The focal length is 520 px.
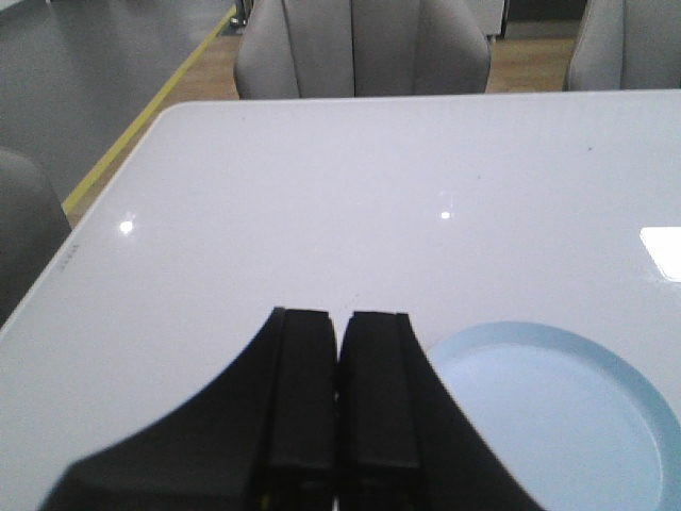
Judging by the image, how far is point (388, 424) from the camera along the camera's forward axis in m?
0.078

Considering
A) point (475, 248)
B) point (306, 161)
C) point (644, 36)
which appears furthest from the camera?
point (644, 36)

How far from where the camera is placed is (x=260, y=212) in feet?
2.035

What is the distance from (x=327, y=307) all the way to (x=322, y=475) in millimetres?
422

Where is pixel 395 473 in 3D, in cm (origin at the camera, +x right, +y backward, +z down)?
(0.7, -7.0, 3.2)

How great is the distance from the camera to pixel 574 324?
45.9 cm

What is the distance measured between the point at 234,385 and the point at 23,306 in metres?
0.525

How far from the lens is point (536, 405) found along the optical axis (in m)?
0.397

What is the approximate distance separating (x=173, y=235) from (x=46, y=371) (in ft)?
0.634

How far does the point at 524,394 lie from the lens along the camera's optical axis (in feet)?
1.330

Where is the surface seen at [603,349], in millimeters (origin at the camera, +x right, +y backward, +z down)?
(208, -417, 93)

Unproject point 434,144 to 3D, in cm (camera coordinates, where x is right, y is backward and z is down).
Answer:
(13.0, -72.7, -12.2)

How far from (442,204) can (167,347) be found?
33.7 cm

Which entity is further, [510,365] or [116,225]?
[116,225]

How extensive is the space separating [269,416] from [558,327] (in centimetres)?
41.2

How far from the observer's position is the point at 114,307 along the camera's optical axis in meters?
0.507

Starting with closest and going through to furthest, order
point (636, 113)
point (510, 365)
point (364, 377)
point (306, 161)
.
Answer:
point (364, 377)
point (510, 365)
point (306, 161)
point (636, 113)

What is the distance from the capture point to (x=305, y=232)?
58.3cm

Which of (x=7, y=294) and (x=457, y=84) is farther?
(x=457, y=84)

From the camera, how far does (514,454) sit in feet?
1.206

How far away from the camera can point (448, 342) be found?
0.433 m

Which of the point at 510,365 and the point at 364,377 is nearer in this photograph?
the point at 364,377

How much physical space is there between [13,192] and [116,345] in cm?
35.2
